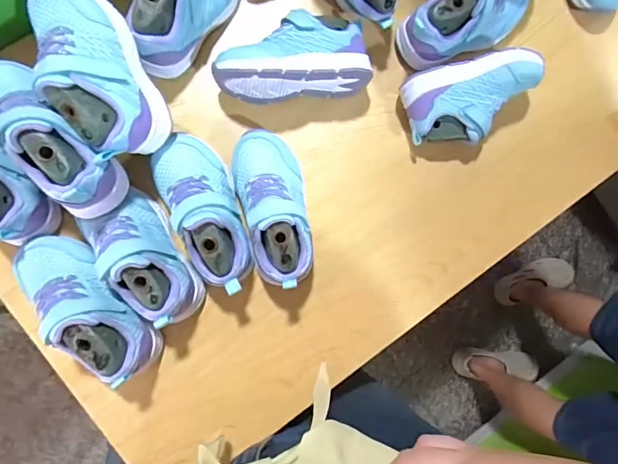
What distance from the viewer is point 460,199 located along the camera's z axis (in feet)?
1.575

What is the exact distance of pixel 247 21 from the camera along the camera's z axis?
18.51 inches

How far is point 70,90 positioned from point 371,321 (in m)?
0.346

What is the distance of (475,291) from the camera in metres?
1.254

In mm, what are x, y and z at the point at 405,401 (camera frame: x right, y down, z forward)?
(281, 490, 1212)

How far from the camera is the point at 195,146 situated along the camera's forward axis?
0.429m

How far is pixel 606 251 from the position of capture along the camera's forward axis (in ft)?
4.146

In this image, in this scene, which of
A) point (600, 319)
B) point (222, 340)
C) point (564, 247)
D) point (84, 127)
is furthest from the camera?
point (564, 247)

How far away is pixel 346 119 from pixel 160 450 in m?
0.398

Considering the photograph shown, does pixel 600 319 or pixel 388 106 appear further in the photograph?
pixel 600 319

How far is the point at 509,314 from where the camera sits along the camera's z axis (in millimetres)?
1252

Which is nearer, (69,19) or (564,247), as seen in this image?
(69,19)

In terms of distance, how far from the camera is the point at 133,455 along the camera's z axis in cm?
44.2

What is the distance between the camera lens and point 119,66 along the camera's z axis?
373mm

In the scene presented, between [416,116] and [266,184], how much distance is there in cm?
17.3

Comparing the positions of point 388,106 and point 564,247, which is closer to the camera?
point 388,106

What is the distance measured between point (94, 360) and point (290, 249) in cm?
18.6

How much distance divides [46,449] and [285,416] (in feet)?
3.370

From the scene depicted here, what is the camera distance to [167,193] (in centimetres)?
40.5

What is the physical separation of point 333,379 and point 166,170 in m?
0.270

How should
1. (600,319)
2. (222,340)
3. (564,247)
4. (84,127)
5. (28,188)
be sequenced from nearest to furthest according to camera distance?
1. (84,127)
2. (28,188)
3. (222,340)
4. (600,319)
5. (564,247)

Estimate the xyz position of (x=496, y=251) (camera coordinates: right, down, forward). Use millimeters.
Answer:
(218, 22, 475)

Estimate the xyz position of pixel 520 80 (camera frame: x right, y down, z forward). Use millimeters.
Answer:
(217, -155, 418)
